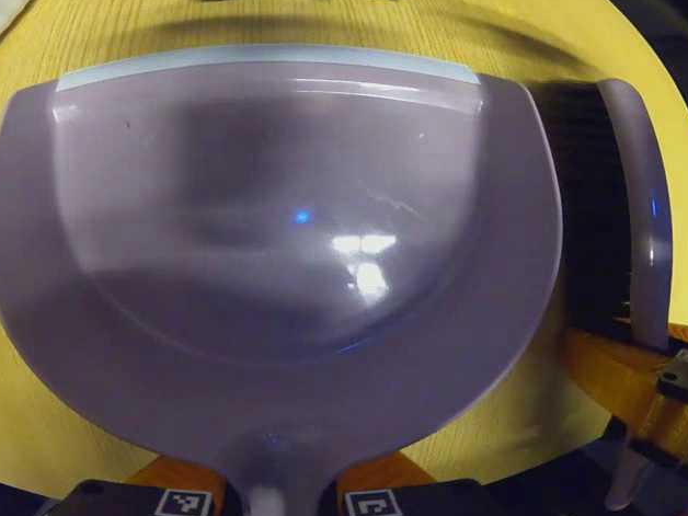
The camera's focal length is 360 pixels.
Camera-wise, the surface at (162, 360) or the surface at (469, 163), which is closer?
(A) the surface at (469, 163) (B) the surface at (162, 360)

(B)

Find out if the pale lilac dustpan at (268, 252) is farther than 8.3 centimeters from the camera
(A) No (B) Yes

(B)

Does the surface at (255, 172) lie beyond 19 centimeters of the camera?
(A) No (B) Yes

(A)

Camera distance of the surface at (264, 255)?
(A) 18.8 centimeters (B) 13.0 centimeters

(B)

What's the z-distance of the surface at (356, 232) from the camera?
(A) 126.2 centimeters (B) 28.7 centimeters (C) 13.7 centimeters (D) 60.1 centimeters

(C)

